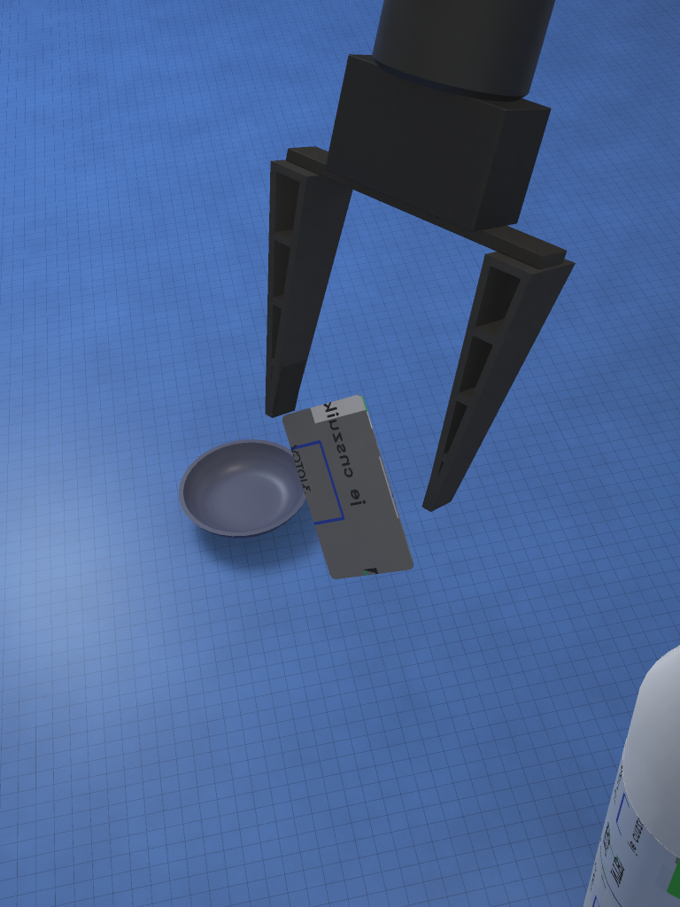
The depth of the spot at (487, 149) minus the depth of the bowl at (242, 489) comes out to -30.4 cm.
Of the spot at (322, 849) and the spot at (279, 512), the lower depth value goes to the spot at (322, 849).
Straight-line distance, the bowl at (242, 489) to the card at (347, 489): 20.4 cm.
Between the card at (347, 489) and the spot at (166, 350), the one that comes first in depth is the card at (347, 489).
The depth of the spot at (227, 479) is 72.0 cm.
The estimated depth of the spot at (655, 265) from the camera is 86.5 cm.
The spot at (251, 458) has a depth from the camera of 72.5 cm.
